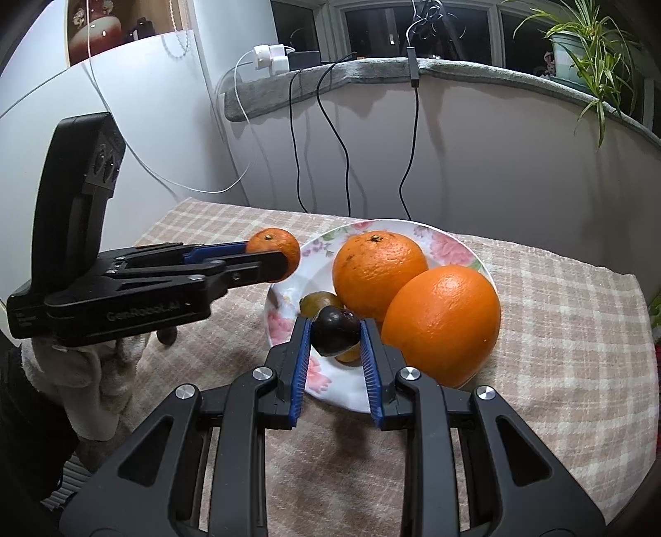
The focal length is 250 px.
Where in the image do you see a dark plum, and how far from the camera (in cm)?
[336, 331], 11.1 cm

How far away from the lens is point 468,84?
0.265 m

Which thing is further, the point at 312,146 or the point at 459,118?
the point at 312,146

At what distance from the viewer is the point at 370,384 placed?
0.083 meters

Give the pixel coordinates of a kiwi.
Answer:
[316,302]

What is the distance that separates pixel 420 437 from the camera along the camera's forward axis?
4.9 centimetres

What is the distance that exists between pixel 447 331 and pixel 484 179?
0.367 meters

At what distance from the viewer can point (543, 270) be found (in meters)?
0.200

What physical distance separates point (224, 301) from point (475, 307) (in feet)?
0.739

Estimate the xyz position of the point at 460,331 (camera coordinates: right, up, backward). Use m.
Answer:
(0.057, -0.031, -0.101)

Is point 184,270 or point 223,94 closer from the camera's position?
point 184,270

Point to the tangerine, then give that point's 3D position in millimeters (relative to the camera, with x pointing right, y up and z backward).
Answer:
(275, 244), at (-37, 11, -163)

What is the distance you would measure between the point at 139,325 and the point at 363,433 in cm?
14.1

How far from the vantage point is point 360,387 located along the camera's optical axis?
0.142m

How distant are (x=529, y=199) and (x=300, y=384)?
45.5cm

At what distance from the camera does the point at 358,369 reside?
164 mm

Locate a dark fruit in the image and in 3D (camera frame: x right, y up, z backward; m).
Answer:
(167,337), at (-0.161, -0.074, -0.203)

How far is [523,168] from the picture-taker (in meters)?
0.305

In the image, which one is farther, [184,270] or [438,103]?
[438,103]

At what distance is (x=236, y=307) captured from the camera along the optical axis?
0.234 m

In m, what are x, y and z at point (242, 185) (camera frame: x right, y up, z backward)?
(-0.236, 0.198, -0.617)
